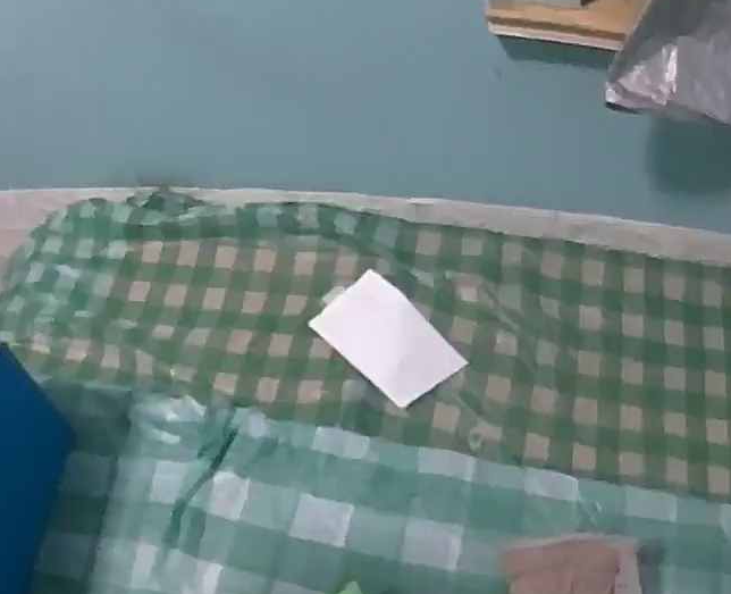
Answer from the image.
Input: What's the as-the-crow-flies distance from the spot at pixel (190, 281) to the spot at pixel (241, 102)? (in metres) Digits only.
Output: 0.274
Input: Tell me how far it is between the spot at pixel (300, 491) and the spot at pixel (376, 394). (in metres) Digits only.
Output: 0.415
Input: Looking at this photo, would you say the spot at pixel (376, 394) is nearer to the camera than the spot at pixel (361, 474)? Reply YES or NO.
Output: NO
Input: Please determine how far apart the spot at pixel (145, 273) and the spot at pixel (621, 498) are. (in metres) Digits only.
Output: 0.793
